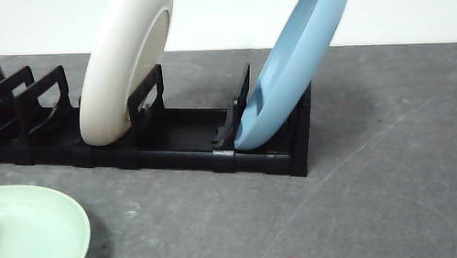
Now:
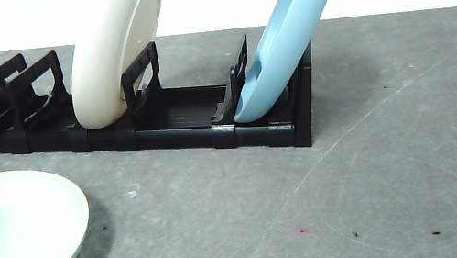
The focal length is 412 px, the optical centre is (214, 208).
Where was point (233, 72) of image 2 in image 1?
[235, 102]
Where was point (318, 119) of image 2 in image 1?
[313, 149]
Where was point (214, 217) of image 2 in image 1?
[211, 242]
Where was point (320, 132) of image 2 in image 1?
[314, 162]
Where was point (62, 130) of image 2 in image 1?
[66, 145]
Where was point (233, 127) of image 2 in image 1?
[232, 153]
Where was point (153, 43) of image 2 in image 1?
[159, 65]
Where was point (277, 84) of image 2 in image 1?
[279, 117]
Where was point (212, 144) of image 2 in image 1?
[210, 167]
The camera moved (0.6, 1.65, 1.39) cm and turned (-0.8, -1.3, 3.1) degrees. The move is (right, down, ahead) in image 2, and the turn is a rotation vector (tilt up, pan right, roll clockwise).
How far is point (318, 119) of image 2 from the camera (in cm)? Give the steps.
Same point in image 1: (313, 149)
Lens distortion: small
Corrected for the turn = (313, 149) rotated by (0.8, 1.3, -3.1) degrees = (320, 137)
Parallax in y = 137 - 119 = 18 px
Pixels from centre = 137 - 208 = -71 px
Depth = (focal length * move down - pixels from centre * move ahead) / parallax = (412 * 1.65 - (-71) * 1.39) / 18 = (679.8 - (-98.69)) / 18 = 778.49 / 18 = 43.2 cm
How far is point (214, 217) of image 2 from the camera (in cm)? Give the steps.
Same point in image 1: (211, 242)
Lens distortion: small
Corrected for the turn = (211, 242) rotated by (0.8, 1.3, -3.1) degrees = (222, 236)
Parallax in y = 236 - 217 = 19 px
Pixels from centre = 236 - 208 = 28 px
Depth = (focal length * move down - pixels from centre * move ahead) / parallax = (412 * 1.65 - 28 * 1.39) / 19 = (679.8 - 38.92) / 19 = 640.88 / 19 = 33.7 cm
